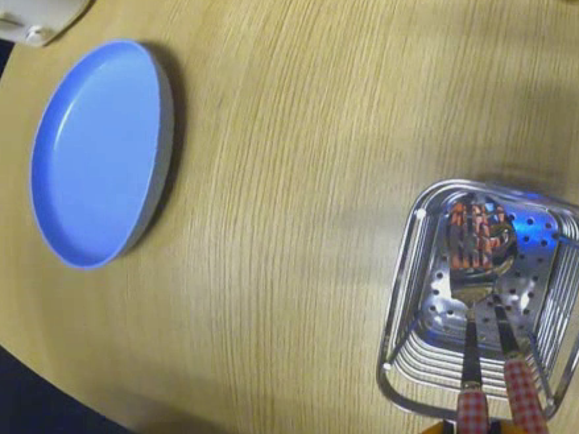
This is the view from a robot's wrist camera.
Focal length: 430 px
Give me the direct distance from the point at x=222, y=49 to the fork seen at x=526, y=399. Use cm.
about 33.0 cm

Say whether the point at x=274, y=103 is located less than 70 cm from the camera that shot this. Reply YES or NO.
YES

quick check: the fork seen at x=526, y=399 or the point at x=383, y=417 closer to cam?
the fork seen at x=526, y=399

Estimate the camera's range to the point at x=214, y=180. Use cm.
about 31.9 cm

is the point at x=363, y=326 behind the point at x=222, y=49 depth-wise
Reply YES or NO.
NO

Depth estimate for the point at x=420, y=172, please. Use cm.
about 24.8 cm

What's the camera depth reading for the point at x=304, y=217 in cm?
about 28.4 cm

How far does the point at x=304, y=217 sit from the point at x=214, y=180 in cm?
about 8.1 cm

